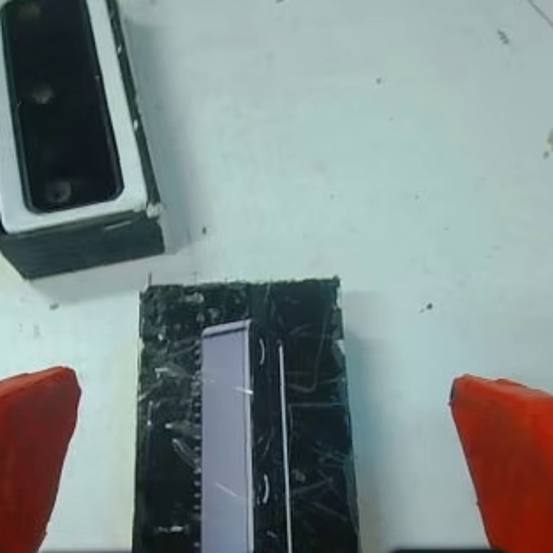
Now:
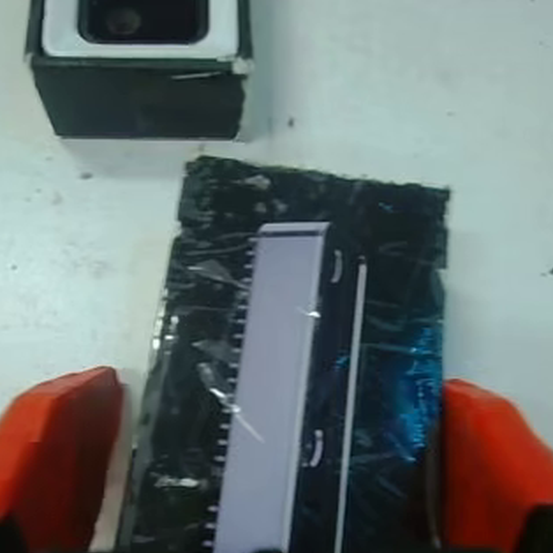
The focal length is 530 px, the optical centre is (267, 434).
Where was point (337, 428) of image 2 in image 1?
[278, 471]
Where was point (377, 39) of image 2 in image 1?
[261, 147]
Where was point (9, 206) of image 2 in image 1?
[0, 344]
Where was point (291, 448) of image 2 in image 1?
[247, 492]
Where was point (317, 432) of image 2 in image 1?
[264, 476]
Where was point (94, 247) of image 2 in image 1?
[70, 362]
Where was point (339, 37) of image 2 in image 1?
[230, 153]
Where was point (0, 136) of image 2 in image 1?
out of view
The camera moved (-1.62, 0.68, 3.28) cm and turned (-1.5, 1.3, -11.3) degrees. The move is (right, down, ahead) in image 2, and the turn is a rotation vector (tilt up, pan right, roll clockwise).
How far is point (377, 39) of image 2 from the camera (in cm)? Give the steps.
Match in image 1: (261, 147)
Lens distortion: small
Without the rotation = (261, 147) rotated by (1.5, -1.3, 11.3) degrees = (307, 132)
Parallax in y = 132 − 39 = 93 px
Pixels from centre = 132 − 434 = -302 px
Depth = (focal length × move down − pixels from centre × move ahead) ÷ parallax = (530 × 0.68 − (-302) × 3.28) ÷ 93 = (360.4 − (-990.56)) ÷ 93 = 1350.96 ÷ 93 = 14.5 cm
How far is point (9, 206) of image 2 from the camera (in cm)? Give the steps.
Match in image 1: (0, 344)
Lens distortion: small
Without the rotation = (0, 344) rotated by (1.5, -1.3, 11.3) degrees = (8, 276)
Parallax in y = 276 − 206 = 70 px
Pixels from centre = 276 − 434 = -158 px
Depth = (focal length × move down − pixels from centre × move ahead) ÷ parallax = (530 × 0.68 − (-158) × 3.28) ÷ 70 = (360.4 − (-518.24)) ÷ 70 = 878.64 ÷ 70 = 12.6 cm
